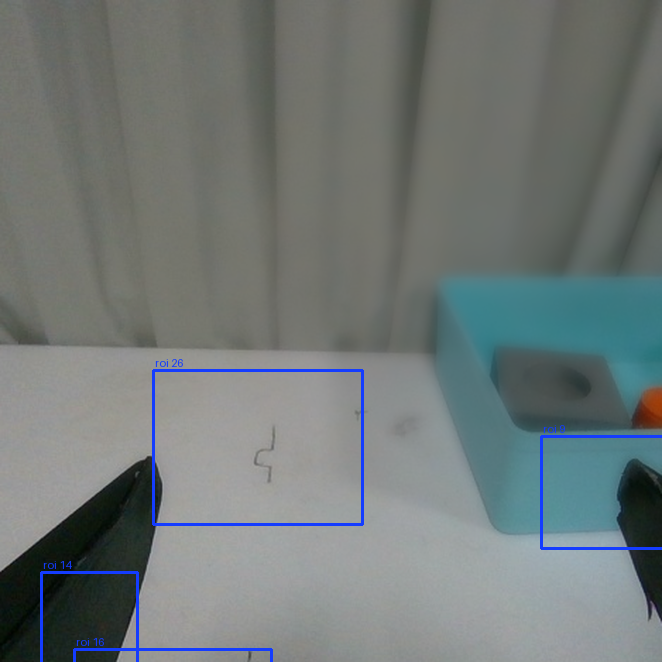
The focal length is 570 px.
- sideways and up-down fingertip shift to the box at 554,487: right by 14.5 cm, then down by 20.3 cm
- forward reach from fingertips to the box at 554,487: 20.4 cm
